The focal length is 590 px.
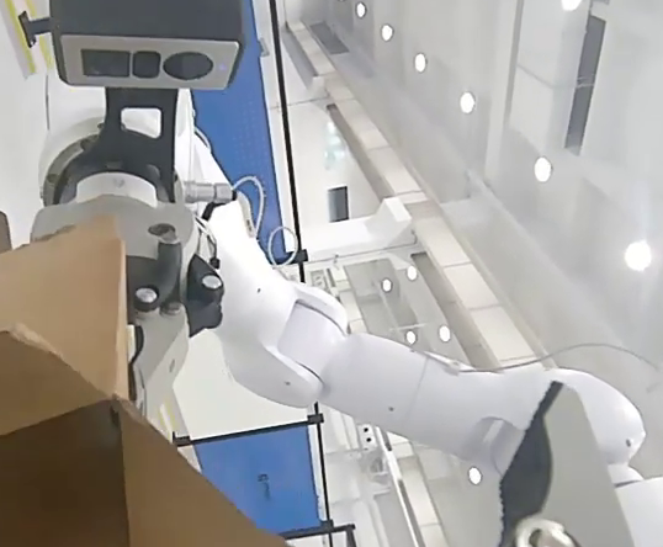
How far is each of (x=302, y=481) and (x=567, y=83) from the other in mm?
3901

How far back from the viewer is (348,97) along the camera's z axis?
7438 millimetres

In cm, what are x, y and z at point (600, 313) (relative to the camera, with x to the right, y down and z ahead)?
(226.8, 35.3, 533.0)

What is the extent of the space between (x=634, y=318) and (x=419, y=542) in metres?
2.628

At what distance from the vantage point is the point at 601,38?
5004 millimetres

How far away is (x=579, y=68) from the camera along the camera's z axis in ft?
17.155

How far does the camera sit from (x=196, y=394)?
408.1 centimetres

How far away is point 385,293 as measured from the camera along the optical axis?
22.901ft

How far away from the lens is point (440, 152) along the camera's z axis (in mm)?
7080

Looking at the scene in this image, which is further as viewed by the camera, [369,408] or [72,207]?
[369,408]

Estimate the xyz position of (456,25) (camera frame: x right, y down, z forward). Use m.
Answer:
(1.238, -2.484, 6.547)

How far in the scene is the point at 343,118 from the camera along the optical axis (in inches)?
288.04

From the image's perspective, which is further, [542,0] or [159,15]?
[542,0]

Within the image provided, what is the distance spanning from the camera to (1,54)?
2.341 meters

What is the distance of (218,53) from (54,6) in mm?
56

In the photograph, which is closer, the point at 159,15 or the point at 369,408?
the point at 159,15

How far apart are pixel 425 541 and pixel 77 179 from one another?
5.715 metres
